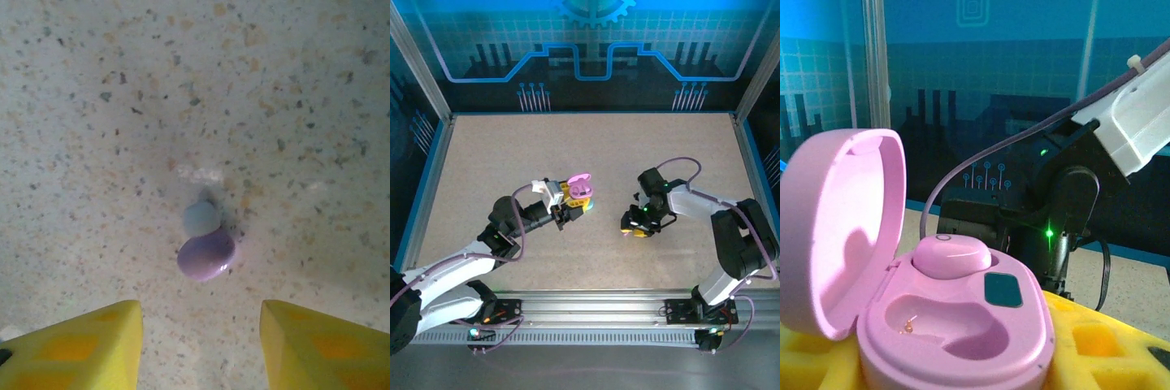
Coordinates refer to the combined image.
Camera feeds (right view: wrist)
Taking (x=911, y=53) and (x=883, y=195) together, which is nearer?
(x=883, y=195)

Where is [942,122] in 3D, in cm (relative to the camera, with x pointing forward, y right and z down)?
(78.6, -8.1, -18.1)

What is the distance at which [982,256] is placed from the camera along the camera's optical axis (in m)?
0.08

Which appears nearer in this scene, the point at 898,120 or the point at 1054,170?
the point at 1054,170

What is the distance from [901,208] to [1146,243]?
0.71 metres

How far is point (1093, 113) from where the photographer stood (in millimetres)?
257

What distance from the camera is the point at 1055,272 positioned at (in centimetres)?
28.0

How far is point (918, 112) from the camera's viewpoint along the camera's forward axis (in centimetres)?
80.3

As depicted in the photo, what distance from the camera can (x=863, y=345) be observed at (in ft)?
0.18

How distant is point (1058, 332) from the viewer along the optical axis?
6.5cm

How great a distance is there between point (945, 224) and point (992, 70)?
20.73 inches

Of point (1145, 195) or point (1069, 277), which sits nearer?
point (1069, 277)

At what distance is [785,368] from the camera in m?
0.05

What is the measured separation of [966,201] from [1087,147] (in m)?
0.10

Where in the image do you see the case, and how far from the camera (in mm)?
(960, 326), 66 mm

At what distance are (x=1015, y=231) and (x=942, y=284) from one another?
0.22m

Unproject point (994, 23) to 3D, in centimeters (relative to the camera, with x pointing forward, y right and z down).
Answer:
(66.7, 4.0, -36.3)

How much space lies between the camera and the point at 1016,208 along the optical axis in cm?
27.2
